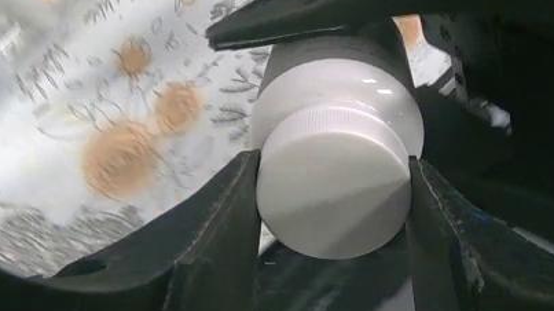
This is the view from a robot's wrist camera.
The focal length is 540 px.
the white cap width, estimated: 4 cm.
